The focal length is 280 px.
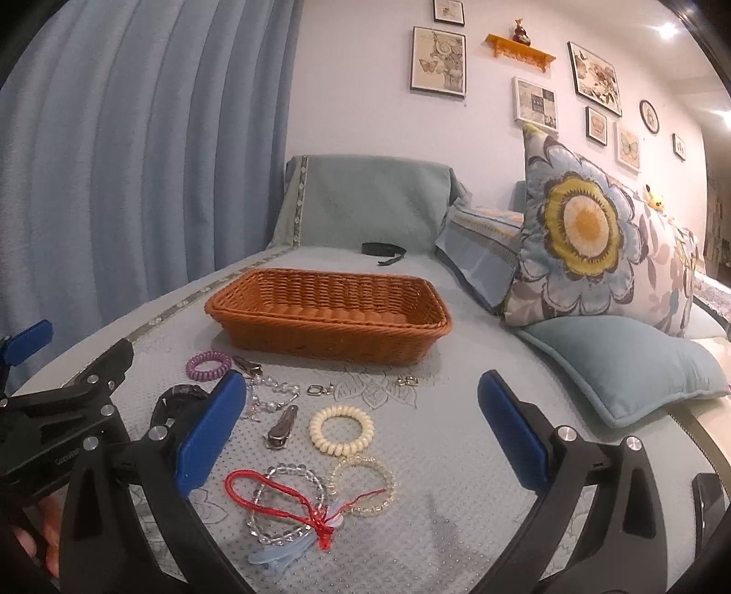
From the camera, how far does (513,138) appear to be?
3.992 ft

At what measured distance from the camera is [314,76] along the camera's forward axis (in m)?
1.186

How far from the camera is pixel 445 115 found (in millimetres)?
1220

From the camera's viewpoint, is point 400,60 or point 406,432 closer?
point 406,432

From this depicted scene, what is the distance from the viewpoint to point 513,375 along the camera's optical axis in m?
0.325

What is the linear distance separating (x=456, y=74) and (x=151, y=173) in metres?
1.499

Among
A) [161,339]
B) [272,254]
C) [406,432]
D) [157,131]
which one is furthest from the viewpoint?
[272,254]

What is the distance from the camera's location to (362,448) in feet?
0.657

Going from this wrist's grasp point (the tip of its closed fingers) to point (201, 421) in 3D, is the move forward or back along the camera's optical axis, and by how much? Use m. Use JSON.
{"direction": "back", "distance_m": 0.062}

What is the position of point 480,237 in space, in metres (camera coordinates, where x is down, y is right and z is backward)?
(-0.177, 0.347, -0.776)

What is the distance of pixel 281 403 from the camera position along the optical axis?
0.246m

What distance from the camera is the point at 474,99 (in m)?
1.168

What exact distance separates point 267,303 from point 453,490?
0.388 meters

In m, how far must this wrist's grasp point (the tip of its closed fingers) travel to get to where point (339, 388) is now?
0.163

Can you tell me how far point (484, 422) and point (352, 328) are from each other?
16.4 centimetres

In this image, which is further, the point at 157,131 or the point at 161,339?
the point at 157,131

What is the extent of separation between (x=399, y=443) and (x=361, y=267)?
0.674 meters

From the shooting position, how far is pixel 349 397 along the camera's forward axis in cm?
26.7

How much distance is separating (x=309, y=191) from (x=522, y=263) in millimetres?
1054

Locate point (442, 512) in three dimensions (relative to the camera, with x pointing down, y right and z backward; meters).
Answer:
(0.150, 0.054, -0.147)

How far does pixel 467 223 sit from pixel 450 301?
1.531 feet

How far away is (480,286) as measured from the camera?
63.4cm

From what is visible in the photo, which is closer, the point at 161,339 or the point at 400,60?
the point at 161,339

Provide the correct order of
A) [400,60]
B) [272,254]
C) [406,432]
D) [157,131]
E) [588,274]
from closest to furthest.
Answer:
[406,432] < [588,274] < [157,131] < [272,254] < [400,60]

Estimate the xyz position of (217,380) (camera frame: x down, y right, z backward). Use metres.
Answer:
(0.091, -0.160, -0.268)

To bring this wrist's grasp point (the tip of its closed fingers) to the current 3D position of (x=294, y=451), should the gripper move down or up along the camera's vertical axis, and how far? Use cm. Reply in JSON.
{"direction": "down", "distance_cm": 8.7}

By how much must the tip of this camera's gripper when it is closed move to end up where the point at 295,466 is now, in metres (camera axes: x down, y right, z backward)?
(0.090, -0.052, -0.049)
